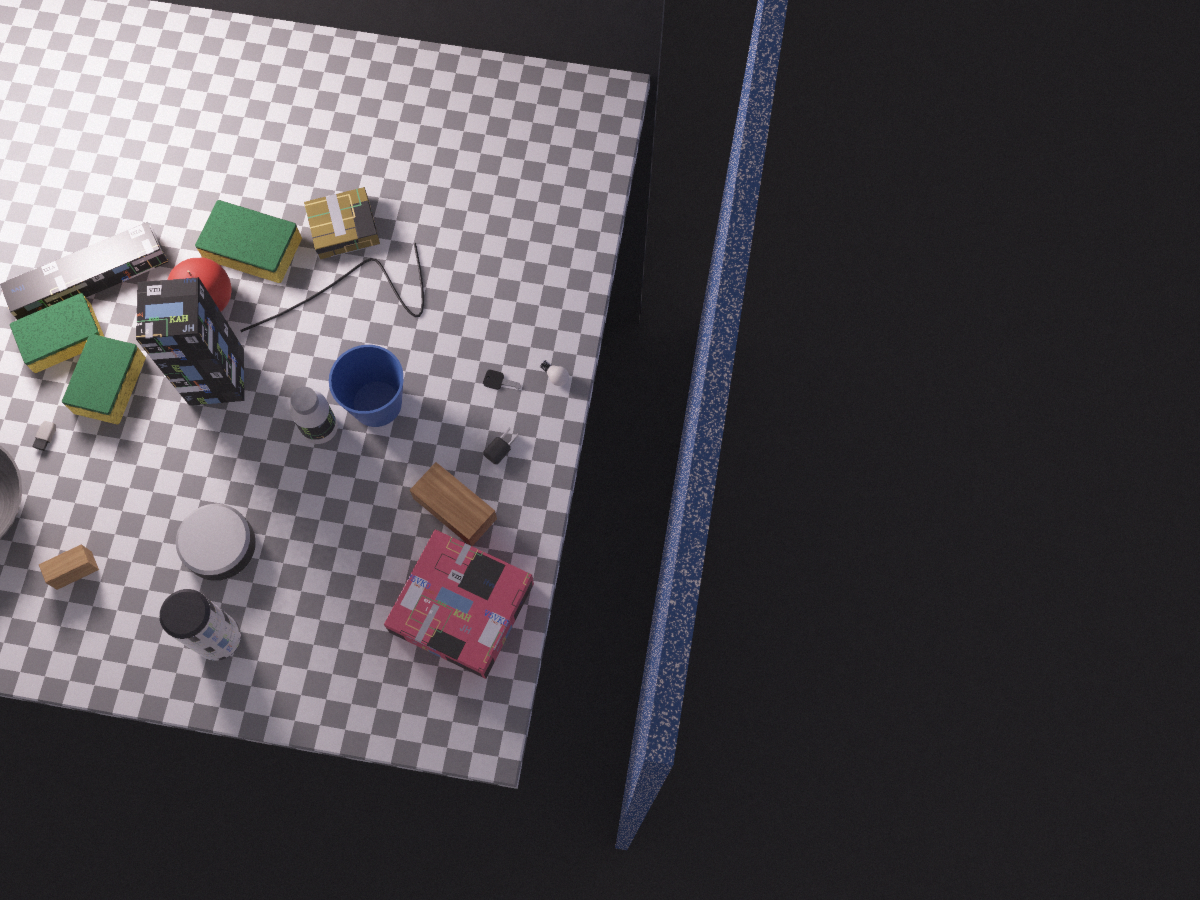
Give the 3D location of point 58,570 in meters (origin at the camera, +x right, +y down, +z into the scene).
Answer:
(-0.615, 0.137, 1.471)

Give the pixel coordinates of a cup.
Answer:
(368, 384)

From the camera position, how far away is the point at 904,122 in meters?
2.63

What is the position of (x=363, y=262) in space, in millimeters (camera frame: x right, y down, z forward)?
(-299, -237, 1639)

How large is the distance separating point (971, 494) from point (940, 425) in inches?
5.57

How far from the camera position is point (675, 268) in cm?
251.3

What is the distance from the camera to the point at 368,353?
1530 millimetres

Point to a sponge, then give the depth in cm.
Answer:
(104, 379), 154.6 cm

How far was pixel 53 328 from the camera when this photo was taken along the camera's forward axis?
1576mm

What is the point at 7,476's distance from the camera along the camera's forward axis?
1527 mm

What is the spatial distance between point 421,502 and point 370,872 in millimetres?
906

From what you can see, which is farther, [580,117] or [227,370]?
[580,117]

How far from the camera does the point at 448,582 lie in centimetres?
145.7

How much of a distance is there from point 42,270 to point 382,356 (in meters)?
0.45

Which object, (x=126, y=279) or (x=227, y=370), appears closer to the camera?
(x=227, y=370)

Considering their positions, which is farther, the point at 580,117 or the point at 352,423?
the point at 580,117

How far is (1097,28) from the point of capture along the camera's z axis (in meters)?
2.70

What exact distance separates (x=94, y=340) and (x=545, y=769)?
1058 millimetres

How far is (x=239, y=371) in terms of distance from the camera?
1.57 meters
